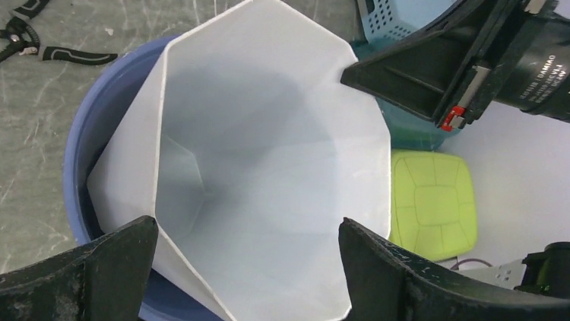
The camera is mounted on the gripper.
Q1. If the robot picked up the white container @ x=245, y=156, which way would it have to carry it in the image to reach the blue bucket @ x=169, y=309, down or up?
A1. down

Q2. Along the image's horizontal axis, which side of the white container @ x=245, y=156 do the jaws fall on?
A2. right

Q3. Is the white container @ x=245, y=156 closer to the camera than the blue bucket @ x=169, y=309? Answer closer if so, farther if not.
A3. farther

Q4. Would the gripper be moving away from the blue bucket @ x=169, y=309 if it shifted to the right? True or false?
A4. True

